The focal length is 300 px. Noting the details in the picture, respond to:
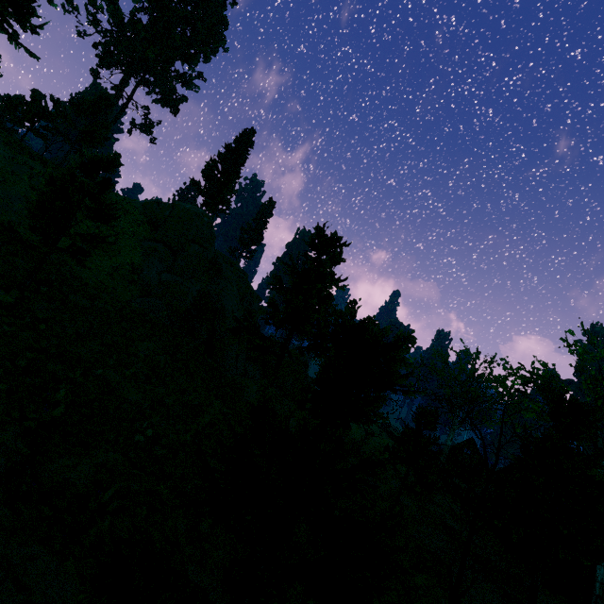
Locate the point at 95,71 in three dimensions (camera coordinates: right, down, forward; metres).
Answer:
(-26.84, -30.04, 39.31)

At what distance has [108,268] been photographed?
2205 cm

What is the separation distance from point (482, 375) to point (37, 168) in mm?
52116

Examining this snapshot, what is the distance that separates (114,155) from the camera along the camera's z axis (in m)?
11.7

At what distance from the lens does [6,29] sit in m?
15.3

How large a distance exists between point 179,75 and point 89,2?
11788 mm

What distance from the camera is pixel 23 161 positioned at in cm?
2294

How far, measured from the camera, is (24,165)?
890 inches

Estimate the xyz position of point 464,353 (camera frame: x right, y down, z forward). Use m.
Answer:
(21.60, 6.82, 40.06)

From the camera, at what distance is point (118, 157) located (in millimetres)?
11688

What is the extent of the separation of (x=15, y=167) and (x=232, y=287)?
18173 millimetres

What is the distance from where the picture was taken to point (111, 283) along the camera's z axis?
21484 mm

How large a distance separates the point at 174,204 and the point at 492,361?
134 ft

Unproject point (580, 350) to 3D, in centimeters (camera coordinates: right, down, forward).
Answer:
(1505, 262, 1630)

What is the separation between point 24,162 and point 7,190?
4.84 meters

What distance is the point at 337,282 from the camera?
16578 millimetres

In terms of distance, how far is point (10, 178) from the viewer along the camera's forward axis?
68.3ft

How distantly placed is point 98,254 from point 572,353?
31225 mm
